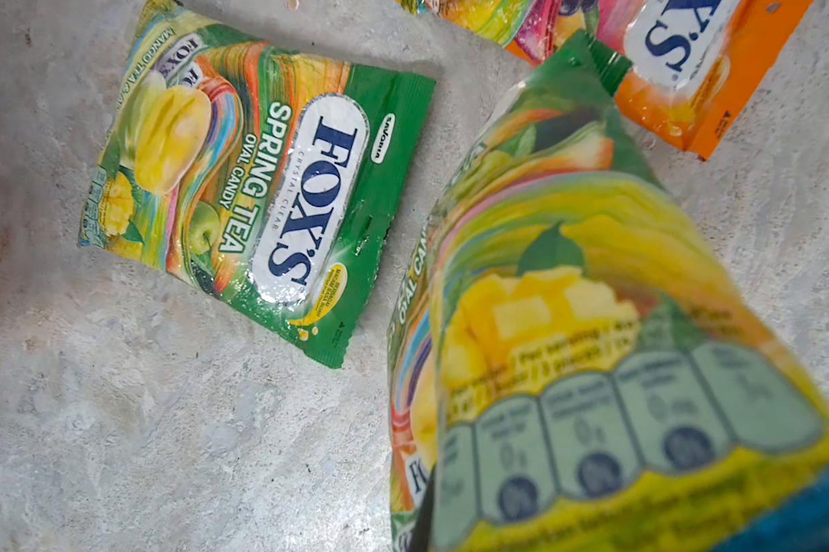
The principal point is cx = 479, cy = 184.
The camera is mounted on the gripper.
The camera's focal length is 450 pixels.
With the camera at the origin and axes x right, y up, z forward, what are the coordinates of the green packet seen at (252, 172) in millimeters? [-101, 24, 218]
